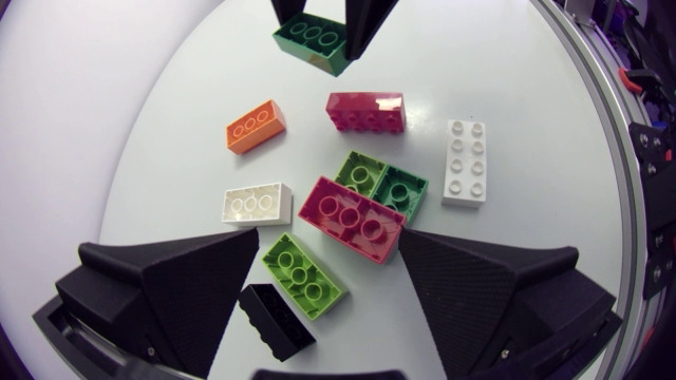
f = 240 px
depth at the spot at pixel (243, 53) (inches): 13.9
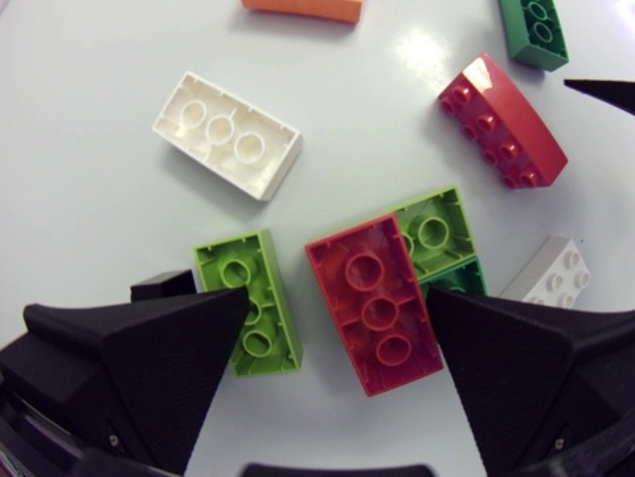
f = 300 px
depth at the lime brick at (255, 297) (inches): 5.0
